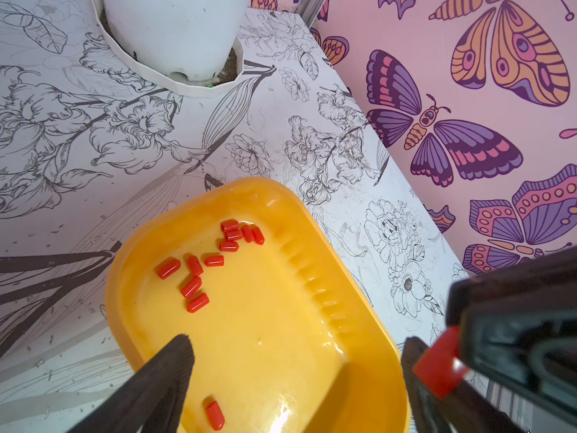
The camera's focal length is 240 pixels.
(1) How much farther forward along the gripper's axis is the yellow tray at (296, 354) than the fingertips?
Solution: Approx. 9.6 cm
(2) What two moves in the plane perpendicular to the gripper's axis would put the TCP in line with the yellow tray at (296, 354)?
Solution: Left: 0.1 cm, down: 14.2 cm
